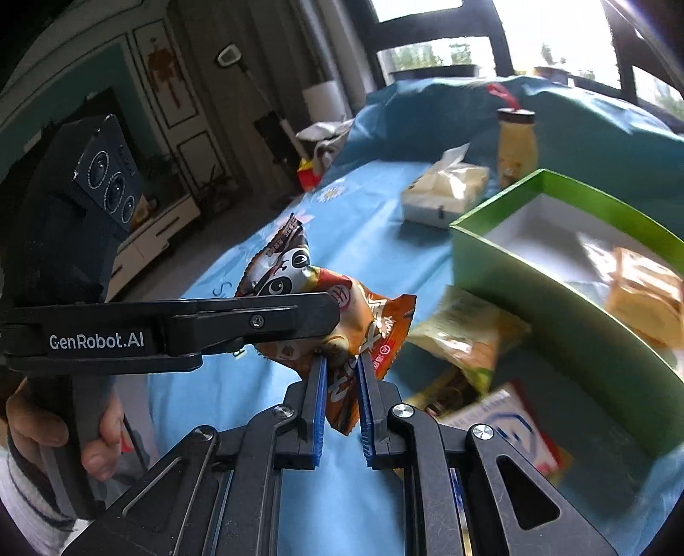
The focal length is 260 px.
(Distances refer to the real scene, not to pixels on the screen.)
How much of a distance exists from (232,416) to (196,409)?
0.156 ft

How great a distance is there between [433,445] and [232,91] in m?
2.18

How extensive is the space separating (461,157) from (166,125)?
7.616ft

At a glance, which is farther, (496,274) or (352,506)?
(496,274)

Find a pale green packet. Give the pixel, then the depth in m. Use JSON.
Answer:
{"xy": [466, 329], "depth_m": 0.169}

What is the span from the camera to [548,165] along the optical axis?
0.32 metres

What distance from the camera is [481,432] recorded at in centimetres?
6.2

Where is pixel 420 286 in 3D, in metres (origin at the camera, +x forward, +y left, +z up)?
(0.252, -0.080, 0.006)

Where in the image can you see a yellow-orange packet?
(646,290)

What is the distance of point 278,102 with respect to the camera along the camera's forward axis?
4.032 ft

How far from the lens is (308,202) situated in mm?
481

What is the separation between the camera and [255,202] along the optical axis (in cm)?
192.1

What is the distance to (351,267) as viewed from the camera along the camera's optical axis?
296mm

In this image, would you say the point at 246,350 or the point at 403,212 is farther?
the point at 403,212

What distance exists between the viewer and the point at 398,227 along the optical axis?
339 millimetres

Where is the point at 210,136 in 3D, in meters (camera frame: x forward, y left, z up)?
(1.833, 1.149, 1.389)

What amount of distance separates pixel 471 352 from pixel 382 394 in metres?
0.09

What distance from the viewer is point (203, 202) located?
76.09 inches

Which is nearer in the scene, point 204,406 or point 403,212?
point 204,406
